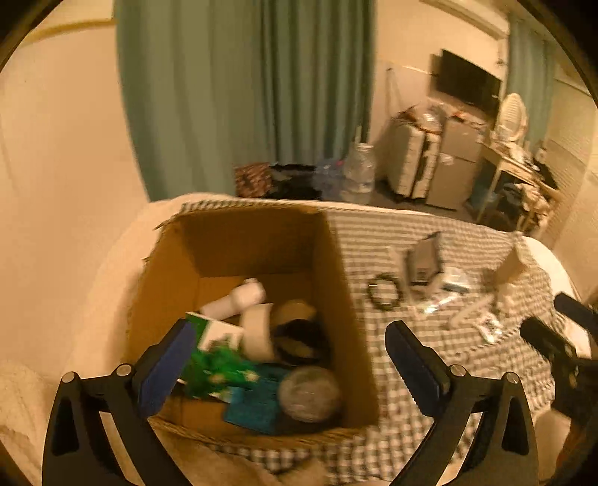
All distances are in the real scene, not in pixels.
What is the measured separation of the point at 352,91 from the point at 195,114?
1.416m

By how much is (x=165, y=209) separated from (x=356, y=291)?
1.529 ft

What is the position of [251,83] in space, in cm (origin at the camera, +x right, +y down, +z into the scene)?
(-27.2, -124.9, 131.8)

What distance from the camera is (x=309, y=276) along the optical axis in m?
0.384

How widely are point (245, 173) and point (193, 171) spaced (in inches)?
28.15

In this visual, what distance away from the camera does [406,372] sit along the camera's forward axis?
7.7 cm

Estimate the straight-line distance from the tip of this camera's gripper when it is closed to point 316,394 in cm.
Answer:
12.9

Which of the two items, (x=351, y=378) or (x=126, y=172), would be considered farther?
(x=126, y=172)

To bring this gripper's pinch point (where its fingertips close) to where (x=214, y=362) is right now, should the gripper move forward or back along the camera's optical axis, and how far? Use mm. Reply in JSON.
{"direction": "forward", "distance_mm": 76}

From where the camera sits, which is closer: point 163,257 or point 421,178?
point 163,257

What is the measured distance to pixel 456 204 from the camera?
159.4cm

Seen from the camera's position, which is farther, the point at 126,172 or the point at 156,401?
the point at 126,172

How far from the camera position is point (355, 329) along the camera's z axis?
8.26 inches

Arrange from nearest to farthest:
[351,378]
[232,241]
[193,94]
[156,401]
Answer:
[156,401]
[351,378]
[232,241]
[193,94]

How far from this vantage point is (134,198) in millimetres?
467

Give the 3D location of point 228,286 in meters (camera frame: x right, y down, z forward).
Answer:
(-0.100, 0.052, 0.368)

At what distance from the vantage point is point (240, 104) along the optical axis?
1249mm

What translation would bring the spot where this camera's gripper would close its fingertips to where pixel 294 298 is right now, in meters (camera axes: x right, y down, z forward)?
(0.008, 0.032, 0.224)

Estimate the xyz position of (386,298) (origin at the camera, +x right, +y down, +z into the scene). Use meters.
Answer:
(0.164, 0.072, 0.359)

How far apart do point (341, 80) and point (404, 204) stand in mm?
1144

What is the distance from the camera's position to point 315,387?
20.6 centimetres

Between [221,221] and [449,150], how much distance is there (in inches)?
70.58

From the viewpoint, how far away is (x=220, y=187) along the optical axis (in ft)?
3.613

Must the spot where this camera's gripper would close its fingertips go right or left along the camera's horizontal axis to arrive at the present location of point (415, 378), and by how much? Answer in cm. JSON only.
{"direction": "right", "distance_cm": 4.9}

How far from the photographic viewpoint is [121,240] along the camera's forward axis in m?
0.423

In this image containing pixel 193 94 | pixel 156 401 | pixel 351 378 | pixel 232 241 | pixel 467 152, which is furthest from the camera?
pixel 467 152

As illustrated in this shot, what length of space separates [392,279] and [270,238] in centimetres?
23.2
